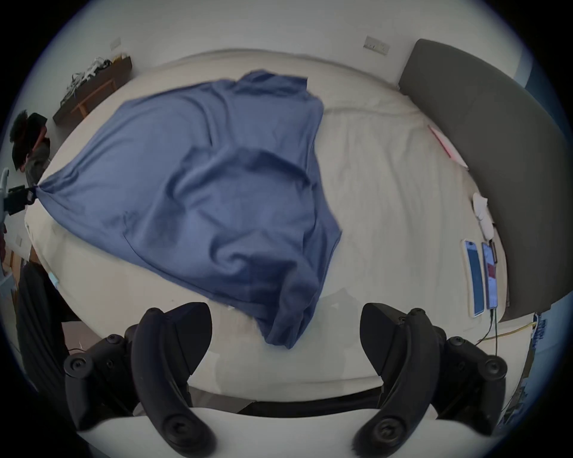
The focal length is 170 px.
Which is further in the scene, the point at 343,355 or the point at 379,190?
the point at 379,190

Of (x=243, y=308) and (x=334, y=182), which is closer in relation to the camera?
(x=243, y=308)

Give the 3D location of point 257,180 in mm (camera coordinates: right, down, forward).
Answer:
(-35, -61, 202)

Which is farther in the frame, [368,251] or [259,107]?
[259,107]

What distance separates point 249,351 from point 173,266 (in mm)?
112

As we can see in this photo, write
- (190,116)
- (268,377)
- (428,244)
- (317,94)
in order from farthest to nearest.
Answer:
1. (317,94)
2. (190,116)
3. (428,244)
4. (268,377)

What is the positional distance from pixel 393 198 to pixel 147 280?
1.116 ft

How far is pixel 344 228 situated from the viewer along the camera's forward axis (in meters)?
0.19

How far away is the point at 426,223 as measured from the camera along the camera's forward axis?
0.22 metres

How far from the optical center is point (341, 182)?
0.22 meters

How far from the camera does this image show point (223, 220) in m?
0.17

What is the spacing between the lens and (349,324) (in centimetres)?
15.0

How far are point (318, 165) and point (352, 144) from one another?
0.10m

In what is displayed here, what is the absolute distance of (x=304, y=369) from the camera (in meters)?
0.13

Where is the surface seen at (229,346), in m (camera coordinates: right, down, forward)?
(-0.054, 0.111, 0.130)

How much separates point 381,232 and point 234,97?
16.21 inches

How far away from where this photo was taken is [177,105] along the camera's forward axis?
285 millimetres

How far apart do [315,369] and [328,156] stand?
0.28 metres

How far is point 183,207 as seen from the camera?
0.18 metres

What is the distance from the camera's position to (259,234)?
0.16 meters

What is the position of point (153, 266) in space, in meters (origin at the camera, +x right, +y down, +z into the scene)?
(-0.144, 0.041, 0.144)

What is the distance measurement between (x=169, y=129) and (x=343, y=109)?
1.279 feet

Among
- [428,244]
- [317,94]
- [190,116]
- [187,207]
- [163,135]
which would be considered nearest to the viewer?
[187,207]
